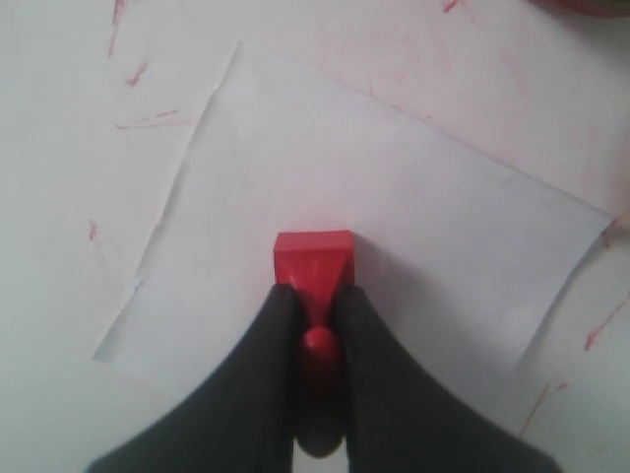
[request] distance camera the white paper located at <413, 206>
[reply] 13.7 cm.
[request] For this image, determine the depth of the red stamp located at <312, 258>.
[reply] 11.8 cm.
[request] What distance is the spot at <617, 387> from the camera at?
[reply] 14.6 cm.
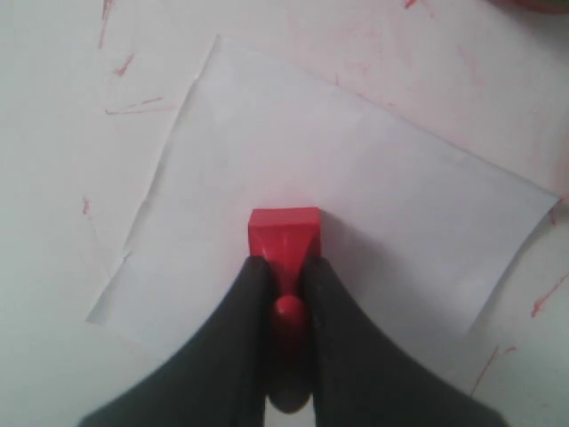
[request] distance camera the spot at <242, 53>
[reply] 12.2 cm.
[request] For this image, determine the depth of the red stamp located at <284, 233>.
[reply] 11.7 cm.
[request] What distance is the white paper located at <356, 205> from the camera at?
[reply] 13.0 cm.
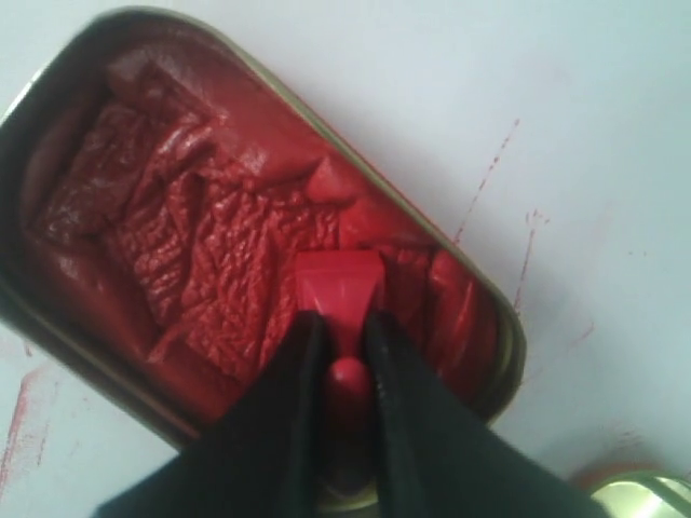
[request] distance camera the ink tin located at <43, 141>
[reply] 12.4 cm.
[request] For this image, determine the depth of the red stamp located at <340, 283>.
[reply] 11.7 cm.
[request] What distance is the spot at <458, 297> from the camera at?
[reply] 14.2 cm.
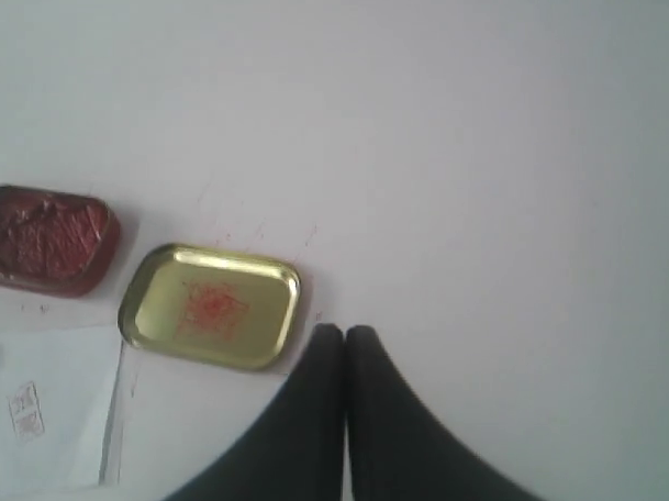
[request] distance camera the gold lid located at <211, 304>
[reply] 43.0 cm.
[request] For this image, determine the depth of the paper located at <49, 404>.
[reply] 40.9 cm.
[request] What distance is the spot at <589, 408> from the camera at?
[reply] 36.3 cm.
